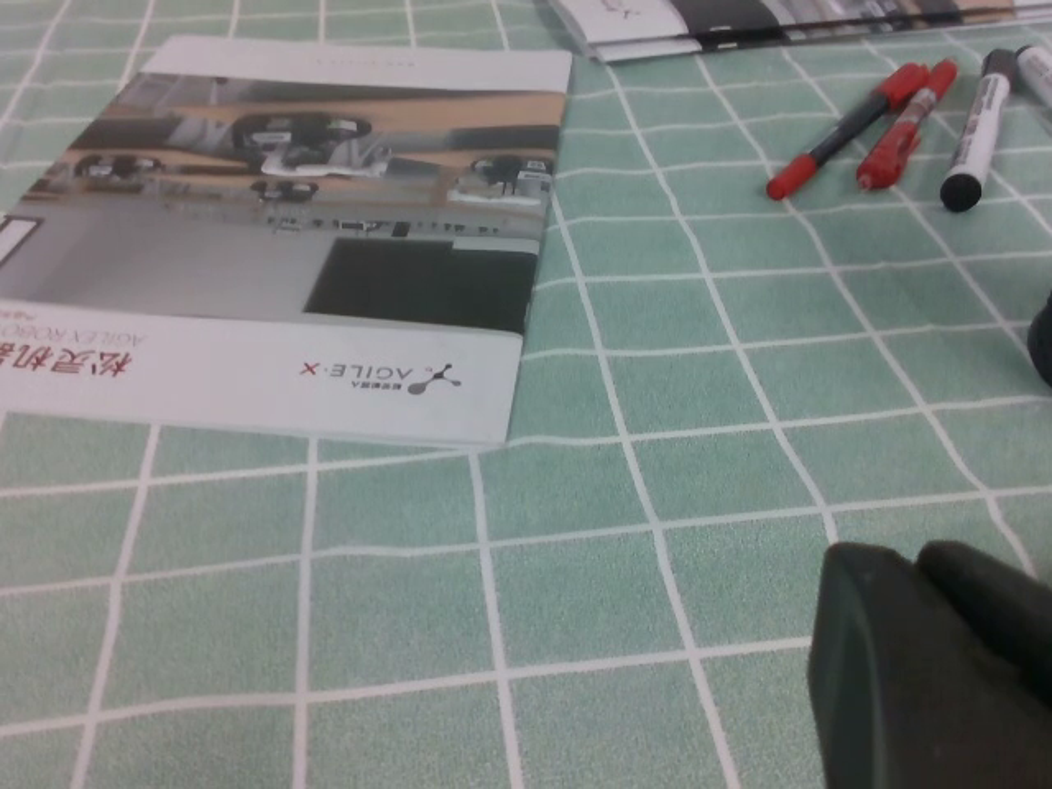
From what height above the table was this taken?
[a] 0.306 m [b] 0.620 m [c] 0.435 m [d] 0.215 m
d
